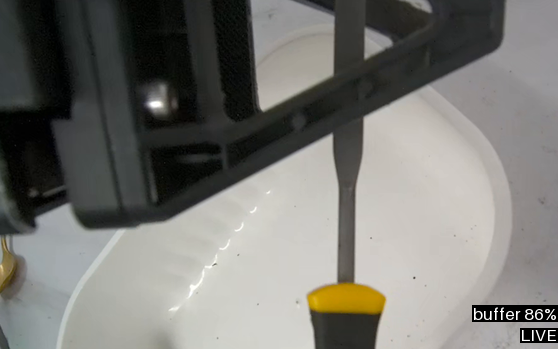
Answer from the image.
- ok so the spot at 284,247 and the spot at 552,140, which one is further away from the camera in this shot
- The spot at 284,247, it's more distant.
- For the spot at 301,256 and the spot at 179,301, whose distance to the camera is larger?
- The spot at 179,301 is the more distant one.
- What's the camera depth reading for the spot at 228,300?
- It's 28 centimeters away.
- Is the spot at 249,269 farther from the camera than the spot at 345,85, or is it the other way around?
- The farther one is the spot at 249,269.
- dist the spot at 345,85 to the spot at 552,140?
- Somewhere around 17 centimeters.
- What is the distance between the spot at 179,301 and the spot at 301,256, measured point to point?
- The distance is about 10 centimeters.
